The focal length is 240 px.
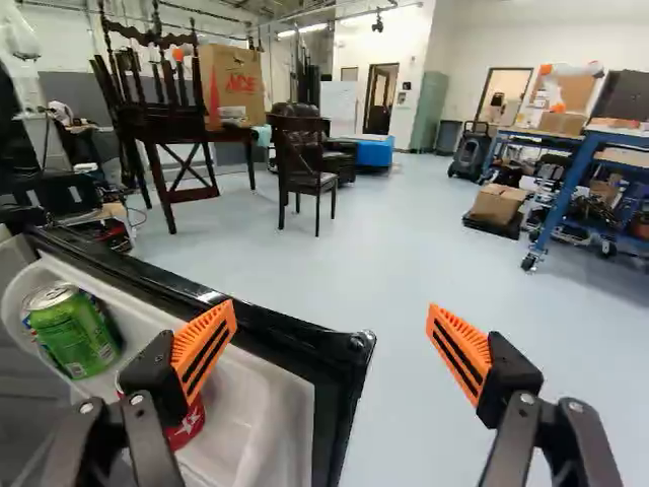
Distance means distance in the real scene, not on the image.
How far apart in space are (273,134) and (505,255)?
2.155m

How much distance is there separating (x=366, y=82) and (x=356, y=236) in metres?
6.660

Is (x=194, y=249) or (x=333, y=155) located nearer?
(x=194, y=249)

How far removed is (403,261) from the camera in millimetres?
1855

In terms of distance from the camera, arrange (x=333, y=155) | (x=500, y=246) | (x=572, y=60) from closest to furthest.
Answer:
(x=500, y=246), (x=333, y=155), (x=572, y=60)

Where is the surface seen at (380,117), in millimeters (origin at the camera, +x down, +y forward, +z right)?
(-4001, 7091, 1352)

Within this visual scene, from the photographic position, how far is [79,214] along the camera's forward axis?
1.253m

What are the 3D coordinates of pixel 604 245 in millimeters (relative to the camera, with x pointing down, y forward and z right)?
(-75, 2123, 2440)

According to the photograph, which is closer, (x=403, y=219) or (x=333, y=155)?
(x=403, y=219)

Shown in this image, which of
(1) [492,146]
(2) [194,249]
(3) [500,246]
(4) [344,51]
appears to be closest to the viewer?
(2) [194,249]

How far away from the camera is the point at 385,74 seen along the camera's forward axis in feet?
21.702

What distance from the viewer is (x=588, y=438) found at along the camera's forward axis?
0.085m

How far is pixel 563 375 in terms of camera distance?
3.560ft

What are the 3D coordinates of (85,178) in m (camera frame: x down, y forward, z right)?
(-0.389, 1.215, -1.285)

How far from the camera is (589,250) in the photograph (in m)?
2.241

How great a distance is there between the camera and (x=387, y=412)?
0.897 m

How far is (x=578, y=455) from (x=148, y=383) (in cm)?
16.7

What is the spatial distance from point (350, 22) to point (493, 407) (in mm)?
8924

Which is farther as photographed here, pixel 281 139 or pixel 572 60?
pixel 572 60

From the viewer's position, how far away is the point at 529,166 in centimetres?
382.8

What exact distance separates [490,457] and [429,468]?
0.950 metres

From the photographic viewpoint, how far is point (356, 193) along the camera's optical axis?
10.843 ft

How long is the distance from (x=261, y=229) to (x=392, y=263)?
45.76 inches
